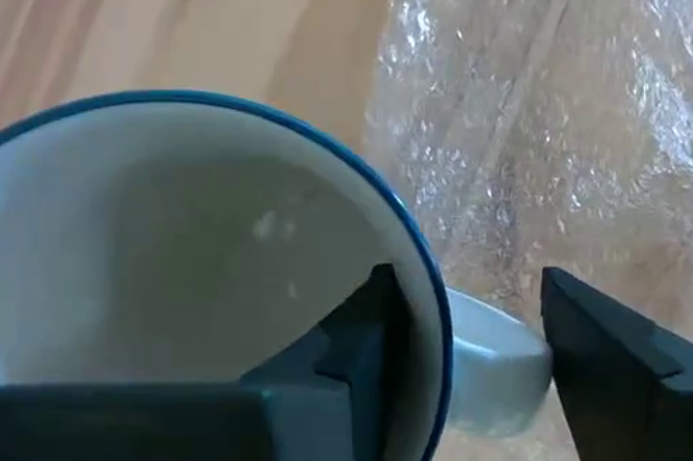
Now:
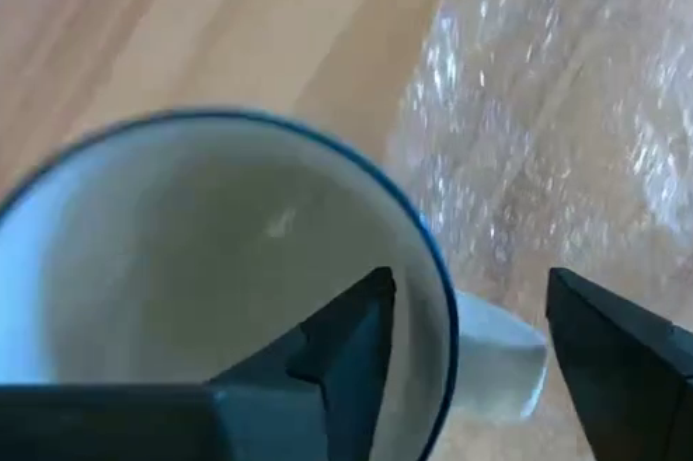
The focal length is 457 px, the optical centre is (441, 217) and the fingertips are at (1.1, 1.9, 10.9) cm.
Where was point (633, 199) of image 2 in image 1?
[640, 142]
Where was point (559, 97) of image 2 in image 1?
[546, 40]
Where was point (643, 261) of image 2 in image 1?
[661, 206]
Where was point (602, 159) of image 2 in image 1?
[601, 102]
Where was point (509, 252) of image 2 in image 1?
[512, 212]
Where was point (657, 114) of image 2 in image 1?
[655, 45]
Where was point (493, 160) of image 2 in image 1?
[482, 117]
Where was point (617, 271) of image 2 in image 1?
[634, 220]
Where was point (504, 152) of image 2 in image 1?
[493, 107]
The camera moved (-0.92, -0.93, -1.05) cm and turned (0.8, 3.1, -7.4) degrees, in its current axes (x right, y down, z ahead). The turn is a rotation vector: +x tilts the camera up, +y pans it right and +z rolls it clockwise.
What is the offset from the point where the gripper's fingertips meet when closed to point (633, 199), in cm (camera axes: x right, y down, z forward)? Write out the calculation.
Same point in image 1: (640, 142)
Lens distortion: small
With the camera's turn undone = (640, 142) rotated by (-0.8, -3.1, 7.4) degrees = (618, 174)
Disparity in y = 174 − 199 = -25 px
Pixels from centre = 174 − 217 = -43 px
Depth = (focal length × move down − pixels from centre × move ahead) / disparity = (457 × (-0.93) − (-43) × (-1.05)) / (-25) = (-425.01 − 45.15) / (-25) = -470.16 / (-25) = 18.8 cm
Right of the camera = (x − centre x) × depth / focal length = (633 − 441) × 18.8 / 457 = 7.9 cm
Down from the camera = (y − centre y) × depth / focal length = (199 − 217) × 18.8 / 457 = -0.7 cm
Offset = (right, down, depth) − fingertips = (7.9, -0.7, 18.8) − (1.1, 1.9, 10.9) = (6.8, -2.6, 7.9) cm
Between the fingers? no
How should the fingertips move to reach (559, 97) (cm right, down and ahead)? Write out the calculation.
Same point in image 1: (546, 40)
Lens distortion: small
With the camera's turn undone = (546, 40) rotated by (-0.8, -3.1, 7.4) degrees = (541, 62)
Disparity in y = 62 − 97 = -35 px
Pixels from centre = 62 − 217 = -155 px
Depth = (focal length × move down − pixels from centre × move ahead) / disparity = (457 × (-0.93) − (-155) × (-1.05)) / (-35) = (-425.01 − 162.75) / (-35) = -587.76 / (-35) = 16.8 cm
Right of the camera = (x − centre x) × depth / focal length = (559 − 441) × 16.8 / 457 = 4.3 cm
Down from the camera = (y − centre y) × depth / focal length = (97 − 217) × 16.8 / 457 = -4.4 cm
Offset = (right, down, depth) − fingertips = (4.3, -4.4, 16.8) − (1.1, 1.9, 10.9) = (3.2, -6.3, 5.9) cm
Between the fingers? no
